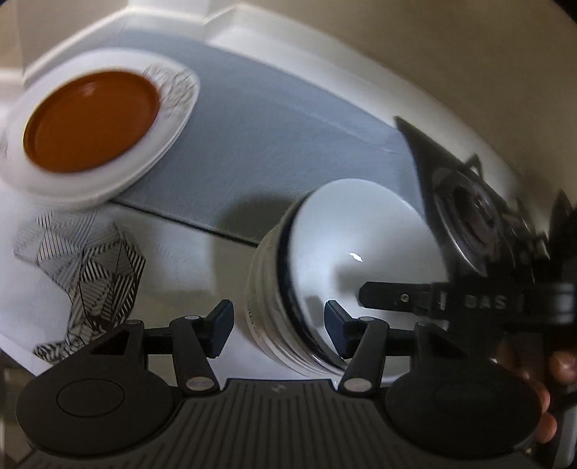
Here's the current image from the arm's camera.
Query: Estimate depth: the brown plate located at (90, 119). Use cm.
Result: 19.1 centimeters from the camera.
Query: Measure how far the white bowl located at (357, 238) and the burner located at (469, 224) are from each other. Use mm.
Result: Close to 288 millimeters.
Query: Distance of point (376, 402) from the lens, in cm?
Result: About 5.3 centimeters from the camera.
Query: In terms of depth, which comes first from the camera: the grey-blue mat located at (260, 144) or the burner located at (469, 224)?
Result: The grey-blue mat is nearer the lens.
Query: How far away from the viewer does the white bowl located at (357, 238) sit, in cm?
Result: Estimated at 17.1 centimeters.
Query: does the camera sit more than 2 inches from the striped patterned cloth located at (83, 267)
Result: yes
